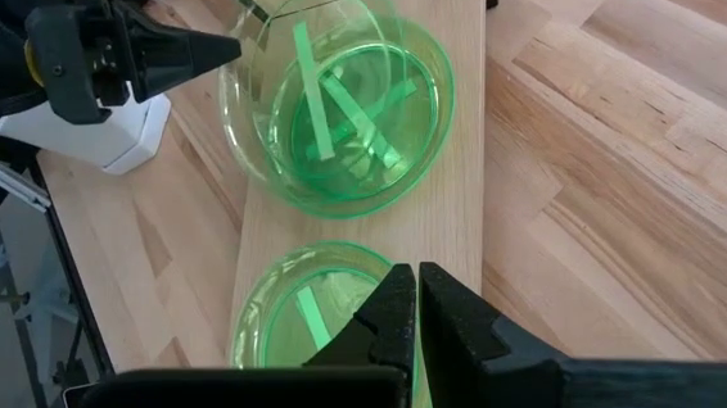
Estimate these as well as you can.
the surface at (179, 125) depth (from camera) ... 50 cm.
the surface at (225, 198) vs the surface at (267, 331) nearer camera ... The surface at (267, 331).
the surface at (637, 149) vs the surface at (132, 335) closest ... The surface at (637, 149).
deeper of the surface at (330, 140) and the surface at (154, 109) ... The surface at (154, 109).
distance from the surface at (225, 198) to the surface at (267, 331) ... 17 cm.
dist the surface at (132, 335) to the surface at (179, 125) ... 24 cm.
